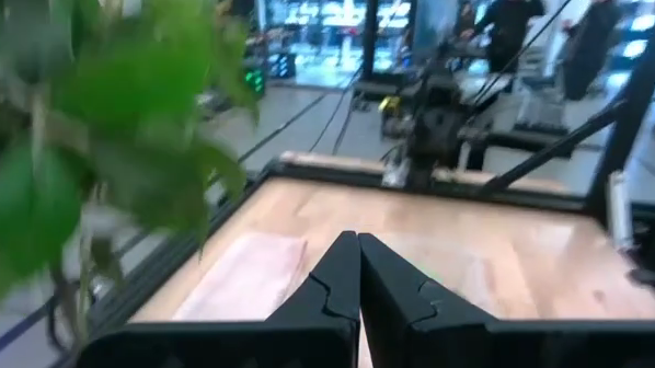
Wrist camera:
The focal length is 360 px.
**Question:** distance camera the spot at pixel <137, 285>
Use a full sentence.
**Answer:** The range from the camera to the spot at pixel <137, 285> is 51.0 cm.

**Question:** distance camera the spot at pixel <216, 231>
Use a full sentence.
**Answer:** The range from the camera to the spot at pixel <216, 231> is 66.2 cm.

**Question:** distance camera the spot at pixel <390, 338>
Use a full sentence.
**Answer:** The range from the camera to the spot at pixel <390, 338> is 7.1 cm.

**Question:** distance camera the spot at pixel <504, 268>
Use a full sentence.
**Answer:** The range from the camera to the spot at pixel <504, 268> is 58.3 cm.

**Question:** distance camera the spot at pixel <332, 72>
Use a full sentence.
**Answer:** The range from the camera to the spot at pixel <332, 72> is 525.3 cm.

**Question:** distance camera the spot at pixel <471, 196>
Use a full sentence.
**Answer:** The range from the camera to the spot at pixel <471, 196> is 79.2 cm.

